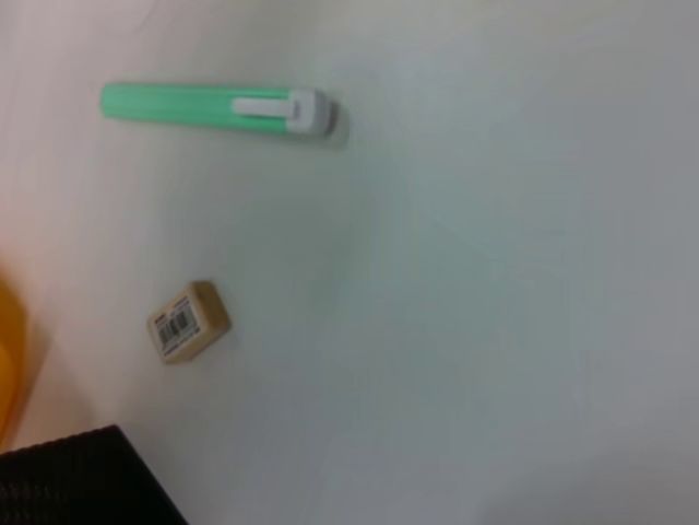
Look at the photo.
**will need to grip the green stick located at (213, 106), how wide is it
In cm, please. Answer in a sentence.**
Width-wise, the green stick located at (213, 106) comes in at 1.4 cm.

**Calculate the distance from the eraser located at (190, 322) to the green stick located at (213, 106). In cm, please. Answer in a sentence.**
Measured in 3D, the distance from the eraser located at (190, 322) to the green stick located at (213, 106) is 8.3 cm.

